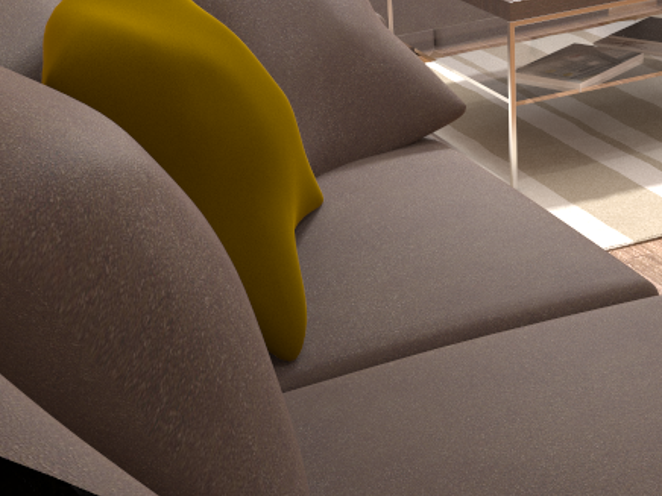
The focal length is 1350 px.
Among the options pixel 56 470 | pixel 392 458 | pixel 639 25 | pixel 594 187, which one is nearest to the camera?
pixel 56 470

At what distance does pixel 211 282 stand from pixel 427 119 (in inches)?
52.5

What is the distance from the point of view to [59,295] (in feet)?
4.03

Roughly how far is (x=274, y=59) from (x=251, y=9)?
11cm

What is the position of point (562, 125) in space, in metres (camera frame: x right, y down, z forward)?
(0.74, -0.39, 4.39)

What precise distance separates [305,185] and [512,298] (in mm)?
408

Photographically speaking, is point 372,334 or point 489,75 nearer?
point 372,334

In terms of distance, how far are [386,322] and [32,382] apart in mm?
886

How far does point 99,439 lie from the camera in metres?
1.30

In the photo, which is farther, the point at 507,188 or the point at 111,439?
the point at 507,188

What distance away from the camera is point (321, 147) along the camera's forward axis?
255 centimetres

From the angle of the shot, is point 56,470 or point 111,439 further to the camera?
point 111,439

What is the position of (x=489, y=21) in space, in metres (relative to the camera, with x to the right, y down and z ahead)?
(0.53, -0.76, 4.60)

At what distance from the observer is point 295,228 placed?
223 cm

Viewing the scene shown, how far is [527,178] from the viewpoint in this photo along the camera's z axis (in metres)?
3.99

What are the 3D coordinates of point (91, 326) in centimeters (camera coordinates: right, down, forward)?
(-23, 7, 126)

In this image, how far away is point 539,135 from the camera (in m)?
4.32

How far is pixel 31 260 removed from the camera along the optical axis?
3.93ft

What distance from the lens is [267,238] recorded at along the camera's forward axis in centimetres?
198

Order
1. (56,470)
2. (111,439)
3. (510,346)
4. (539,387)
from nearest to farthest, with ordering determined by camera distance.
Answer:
(56,470) → (111,439) → (539,387) → (510,346)

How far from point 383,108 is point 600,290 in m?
0.74

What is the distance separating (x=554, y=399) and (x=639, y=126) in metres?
2.69

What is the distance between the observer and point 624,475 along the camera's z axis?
1.59 meters
